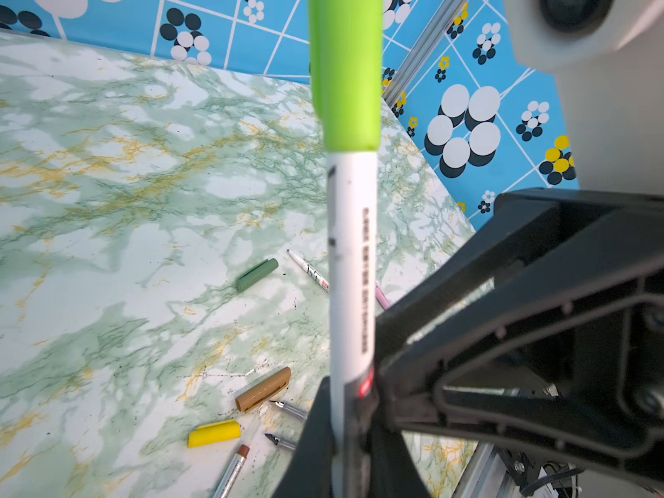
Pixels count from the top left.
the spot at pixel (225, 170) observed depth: 16 inches
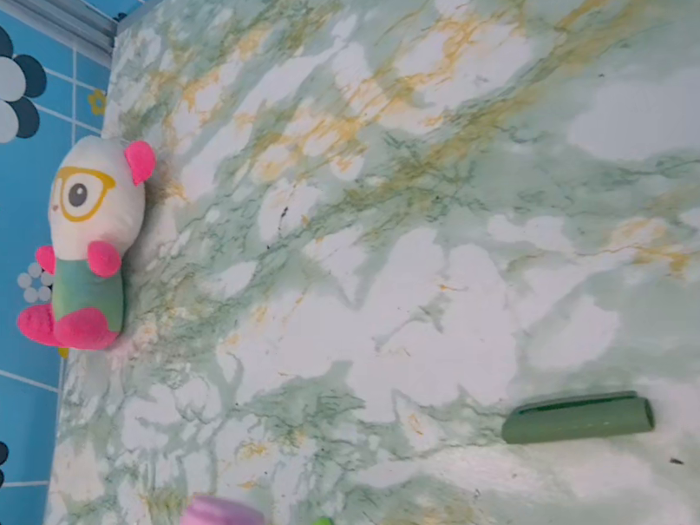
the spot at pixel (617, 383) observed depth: 11 inches
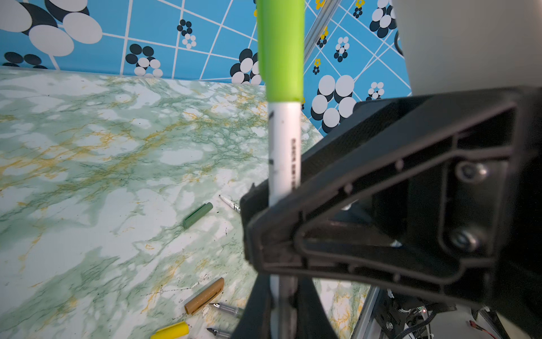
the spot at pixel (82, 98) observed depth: 14 inches
